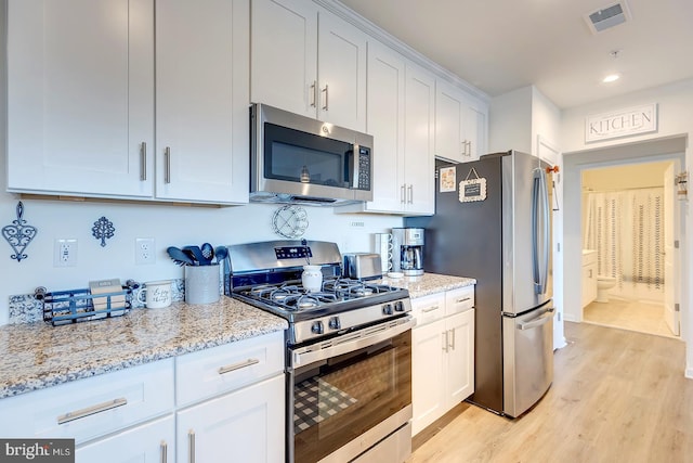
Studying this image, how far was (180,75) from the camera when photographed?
1.33m

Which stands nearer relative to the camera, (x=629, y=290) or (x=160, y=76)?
(x=160, y=76)

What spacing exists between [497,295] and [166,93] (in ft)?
7.39

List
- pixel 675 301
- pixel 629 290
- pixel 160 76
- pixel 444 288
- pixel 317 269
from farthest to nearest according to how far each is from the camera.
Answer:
1. pixel 629 290
2. pixel 675 301
3. pixel 444 288
4. pixel 317 269
5. pixel 160 76

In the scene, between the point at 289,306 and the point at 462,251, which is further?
the point at 462,251

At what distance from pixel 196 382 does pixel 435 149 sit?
90.7 inches

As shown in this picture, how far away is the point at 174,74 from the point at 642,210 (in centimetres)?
703

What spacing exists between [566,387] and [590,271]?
11.1 feet

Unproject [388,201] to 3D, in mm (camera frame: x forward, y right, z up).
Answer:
(2227, 290, 211)

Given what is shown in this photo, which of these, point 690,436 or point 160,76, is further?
point 690,436

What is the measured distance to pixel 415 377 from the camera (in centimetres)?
188

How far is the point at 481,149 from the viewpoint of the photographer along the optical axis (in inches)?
125

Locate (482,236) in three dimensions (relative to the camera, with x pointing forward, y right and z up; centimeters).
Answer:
(229, 97, -4)

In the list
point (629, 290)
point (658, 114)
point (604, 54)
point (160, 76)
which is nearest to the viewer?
point (160, 76)

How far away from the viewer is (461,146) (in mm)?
2898

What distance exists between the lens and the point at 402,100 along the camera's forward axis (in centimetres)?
234

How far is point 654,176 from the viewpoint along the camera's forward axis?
5.21 meters

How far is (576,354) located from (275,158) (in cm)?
365

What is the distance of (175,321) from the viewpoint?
1.25 meters

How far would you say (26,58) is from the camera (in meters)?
1.04

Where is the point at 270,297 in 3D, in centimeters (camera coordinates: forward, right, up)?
(157, -37, -32)

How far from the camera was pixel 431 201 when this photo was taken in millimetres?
2566

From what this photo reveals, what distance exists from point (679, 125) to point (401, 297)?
3.23 m
